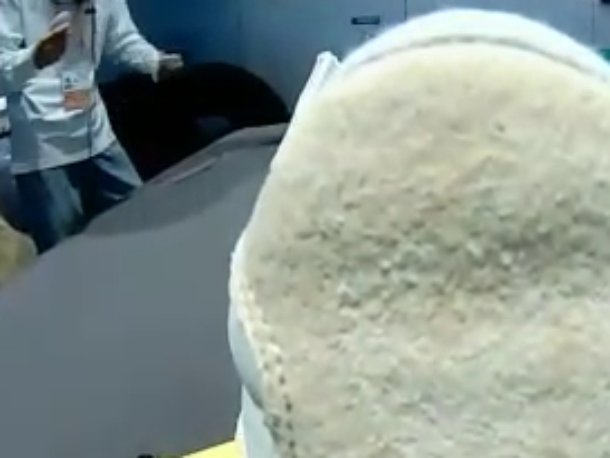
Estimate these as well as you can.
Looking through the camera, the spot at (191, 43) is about 256.7 centimetres away.
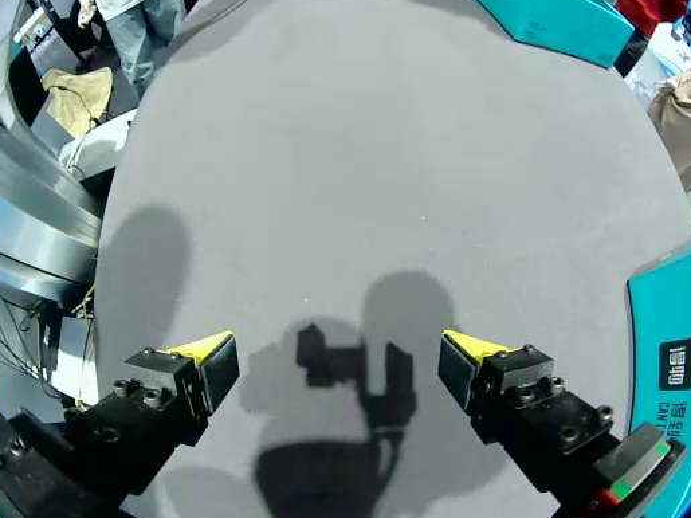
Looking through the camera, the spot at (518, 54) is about 29.9 centimetres away.
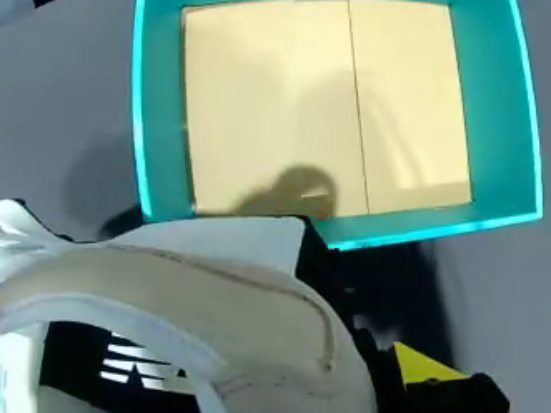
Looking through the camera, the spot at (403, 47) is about 39.4 centimetres away.
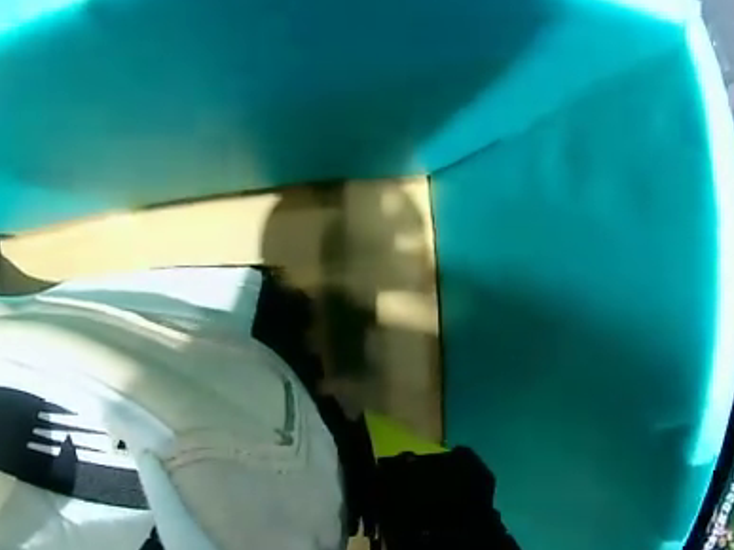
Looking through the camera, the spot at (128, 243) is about 14.9 centimetres away.
